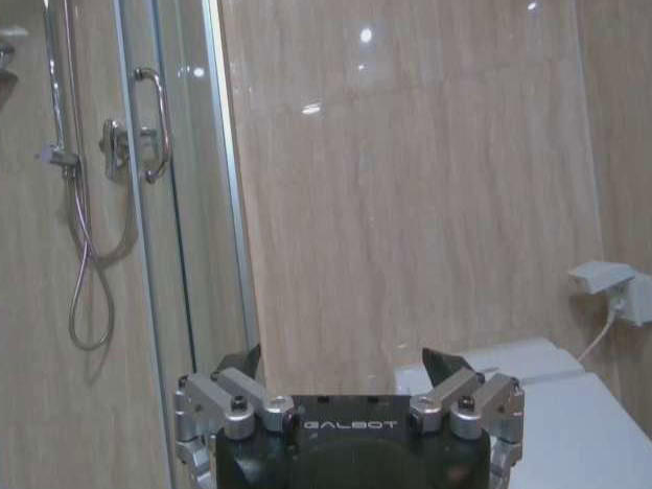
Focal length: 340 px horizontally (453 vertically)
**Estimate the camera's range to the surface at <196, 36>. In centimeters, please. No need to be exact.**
The surface at <196, 36> is at a depth of 100 cm.

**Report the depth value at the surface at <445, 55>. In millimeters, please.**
Looking through the camera, the surface at <445, 55> is about 1009 mm away.

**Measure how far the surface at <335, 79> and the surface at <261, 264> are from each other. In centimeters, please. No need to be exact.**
distance from the surface at <335, 79> to the surface at <261, 264> is roughly 47 cm

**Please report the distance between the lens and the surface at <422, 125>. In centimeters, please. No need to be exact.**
From the viewpoint of this photo, the surface at <422, 125> is 101 cm away.

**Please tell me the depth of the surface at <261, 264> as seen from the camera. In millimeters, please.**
The distance from the camera to the surface at <261, 264> is 1021 mm.

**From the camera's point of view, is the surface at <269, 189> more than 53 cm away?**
yes

